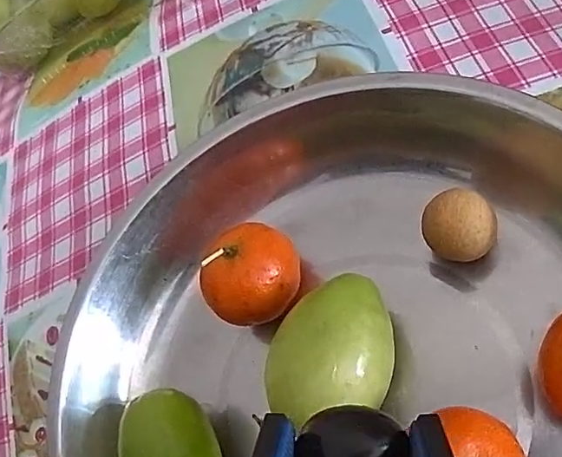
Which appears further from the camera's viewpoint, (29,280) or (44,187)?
(44,187)

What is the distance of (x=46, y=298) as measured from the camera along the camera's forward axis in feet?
0.85

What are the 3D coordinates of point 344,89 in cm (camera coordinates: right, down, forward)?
(2.3, -5.3, 19.6)

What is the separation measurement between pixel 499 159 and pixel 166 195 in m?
0.13

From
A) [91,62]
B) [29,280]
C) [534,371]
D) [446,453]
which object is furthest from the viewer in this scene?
[91,62]

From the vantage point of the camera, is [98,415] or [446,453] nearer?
[446,453]

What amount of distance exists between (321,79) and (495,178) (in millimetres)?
103

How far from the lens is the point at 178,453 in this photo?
0.534ft

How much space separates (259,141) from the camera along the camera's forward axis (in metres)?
0.21

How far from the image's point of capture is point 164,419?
0.556 ft

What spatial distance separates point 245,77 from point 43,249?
14.4 centimetres

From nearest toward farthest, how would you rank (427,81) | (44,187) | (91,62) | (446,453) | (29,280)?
(446,453)
(427,81)
(29,280)
(44,187)
(91,62)

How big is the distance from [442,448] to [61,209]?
9.90 inches

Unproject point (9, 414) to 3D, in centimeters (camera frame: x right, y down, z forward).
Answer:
(-14.5, 9.2, 24.2)

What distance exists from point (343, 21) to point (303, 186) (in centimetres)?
10.3

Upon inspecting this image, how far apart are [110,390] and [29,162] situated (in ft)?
0.61

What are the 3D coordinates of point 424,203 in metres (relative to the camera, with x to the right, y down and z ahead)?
(0.054, -0.010, 0.195)

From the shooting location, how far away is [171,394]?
17.7 cm

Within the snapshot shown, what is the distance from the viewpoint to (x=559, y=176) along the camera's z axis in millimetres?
161

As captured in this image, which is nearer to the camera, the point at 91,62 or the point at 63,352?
the point at 63,352

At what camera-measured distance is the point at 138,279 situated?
213 mm

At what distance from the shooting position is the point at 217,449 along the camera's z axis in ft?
0.57

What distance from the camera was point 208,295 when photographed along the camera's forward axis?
18.9 centimetres
